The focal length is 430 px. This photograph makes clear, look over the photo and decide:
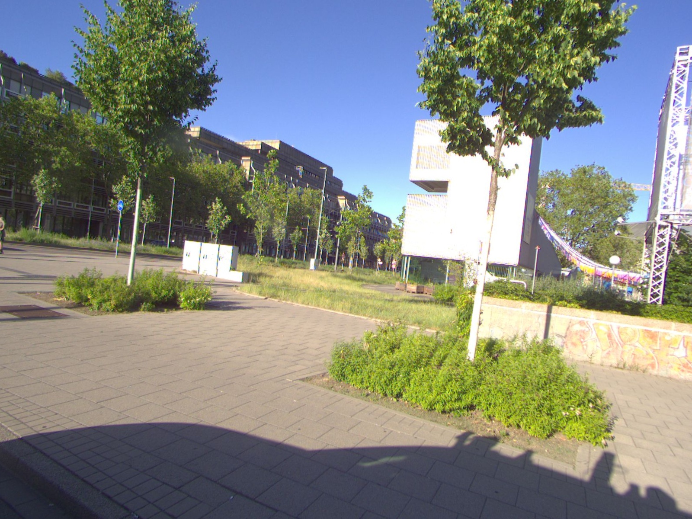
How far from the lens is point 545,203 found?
256ft

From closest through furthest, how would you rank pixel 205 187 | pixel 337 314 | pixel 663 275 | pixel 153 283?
pixel 153 283, pixel 337 314, pixel 663 275, pixel 205 187

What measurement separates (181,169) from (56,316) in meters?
3.76

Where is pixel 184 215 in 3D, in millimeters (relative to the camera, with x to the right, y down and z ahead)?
(-28746, -7477, 77383)

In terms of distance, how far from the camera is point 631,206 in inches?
2732

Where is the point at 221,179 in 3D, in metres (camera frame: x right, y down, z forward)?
(-21.50, -13.36, 75.46)

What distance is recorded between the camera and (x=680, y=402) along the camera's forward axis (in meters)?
5.49

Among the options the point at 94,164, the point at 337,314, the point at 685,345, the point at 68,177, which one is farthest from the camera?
the point at 94,164

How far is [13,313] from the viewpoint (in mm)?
6815

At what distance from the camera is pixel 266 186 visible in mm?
26341

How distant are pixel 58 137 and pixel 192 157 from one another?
58361 millimetres

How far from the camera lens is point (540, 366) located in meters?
4.49

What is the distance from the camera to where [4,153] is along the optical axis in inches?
1881

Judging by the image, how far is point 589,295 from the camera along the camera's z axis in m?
14.2

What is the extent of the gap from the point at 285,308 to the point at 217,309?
177 centimetres

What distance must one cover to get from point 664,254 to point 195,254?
1839 centimetres

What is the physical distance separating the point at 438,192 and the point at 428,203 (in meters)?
4.98

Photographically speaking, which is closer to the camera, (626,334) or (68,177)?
(626,334)

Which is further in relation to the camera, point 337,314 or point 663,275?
point 663,275

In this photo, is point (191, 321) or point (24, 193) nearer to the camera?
point (191, 321)

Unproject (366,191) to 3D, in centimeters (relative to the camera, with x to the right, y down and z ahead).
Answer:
(187, -577, 3819)

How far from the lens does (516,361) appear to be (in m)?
5.30

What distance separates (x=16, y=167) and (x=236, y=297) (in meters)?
62.6
